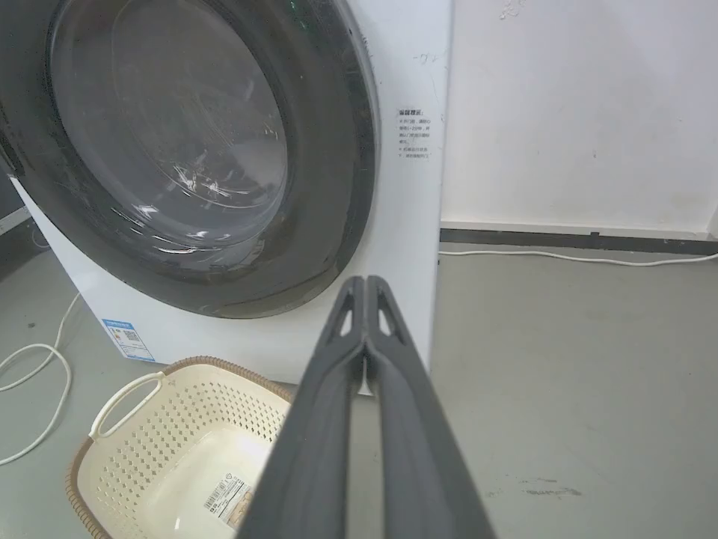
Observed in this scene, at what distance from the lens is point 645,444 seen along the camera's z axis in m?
0.556

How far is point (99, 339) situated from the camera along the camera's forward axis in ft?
2.721

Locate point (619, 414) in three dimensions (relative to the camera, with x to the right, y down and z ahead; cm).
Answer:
(43.1, 24.0, 59.9)

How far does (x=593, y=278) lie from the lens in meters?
0.872

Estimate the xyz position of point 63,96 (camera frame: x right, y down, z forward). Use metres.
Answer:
(-0.354, -0.208, 0.421)

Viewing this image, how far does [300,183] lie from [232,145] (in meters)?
0.127

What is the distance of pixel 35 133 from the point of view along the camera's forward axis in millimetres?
427

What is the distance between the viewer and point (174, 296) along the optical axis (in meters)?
0.507

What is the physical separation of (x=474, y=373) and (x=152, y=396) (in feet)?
1.779

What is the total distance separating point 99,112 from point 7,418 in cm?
64.4

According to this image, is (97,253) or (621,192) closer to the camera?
(97,253)

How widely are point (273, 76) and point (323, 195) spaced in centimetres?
11.3

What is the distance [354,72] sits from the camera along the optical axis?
0.282 metres

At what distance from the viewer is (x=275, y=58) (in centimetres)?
30.8

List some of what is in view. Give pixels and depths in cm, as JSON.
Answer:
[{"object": "door", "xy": [328, 150], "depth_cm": 33.2}]

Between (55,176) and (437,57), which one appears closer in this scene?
(437,57)

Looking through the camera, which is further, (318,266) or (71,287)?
(71,287)

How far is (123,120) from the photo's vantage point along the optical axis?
44.9 cm
